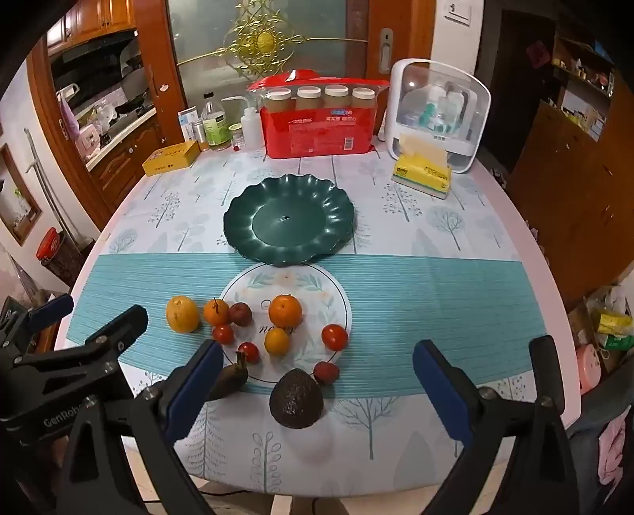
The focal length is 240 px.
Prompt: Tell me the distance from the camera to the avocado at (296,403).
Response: 22.6 cm

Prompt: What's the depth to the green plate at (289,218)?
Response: 44.7 cm

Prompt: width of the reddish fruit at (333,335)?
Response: 3.4 cm

